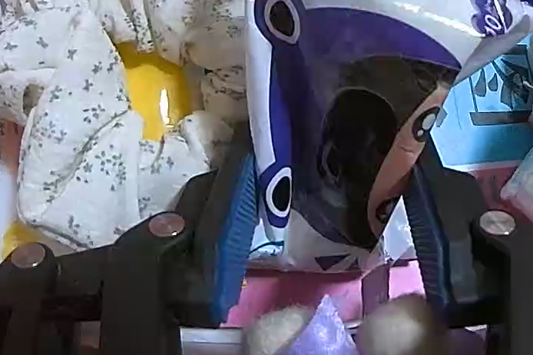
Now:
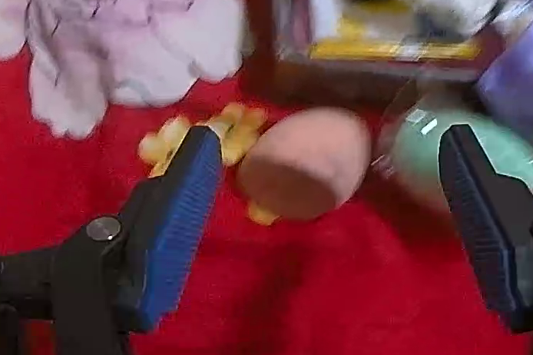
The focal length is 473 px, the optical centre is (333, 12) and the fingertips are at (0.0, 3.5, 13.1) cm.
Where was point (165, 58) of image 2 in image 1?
out of view
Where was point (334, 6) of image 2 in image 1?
[2, 207]
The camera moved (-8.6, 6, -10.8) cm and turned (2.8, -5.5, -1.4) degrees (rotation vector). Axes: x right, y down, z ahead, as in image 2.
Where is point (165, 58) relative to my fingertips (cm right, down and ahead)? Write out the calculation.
In image 1: out of view, so can't triangulate
Depth by eye ≈ 18.2 cm
Right of the camera ≈ -6.8 cm
Down from the camera ≈ 1.8 cm
Offset = (right, down, depth) - fingertips = (-6.8, 1.8, 18.2) - (0.0, 3.5, 13.1) = (-6.8, -1.7, 5.1) cm
Between the fingers? no
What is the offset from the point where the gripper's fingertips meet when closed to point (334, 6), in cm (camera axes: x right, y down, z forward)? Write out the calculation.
In image 1: (2, 207)
Lens distortion: too large to triangulate
Depth by eye ≈ 21.6 cm
Right of the camera = (x - centre x) · depth / focal length = (334 - 333) · 21.6 / 473 = 0.0 cm
Down from the camera = (y - centre y) · depth / focal length = (6 - 12) · 21.6 / 473 = -0.3 cm
Offset = (right, down, depth) - fingertips = (0.0, -0.3, 21.6) - (0.0, 3.5, 13.1) = (0.0, -3.8, 8.5) cm
Between the fingers? no
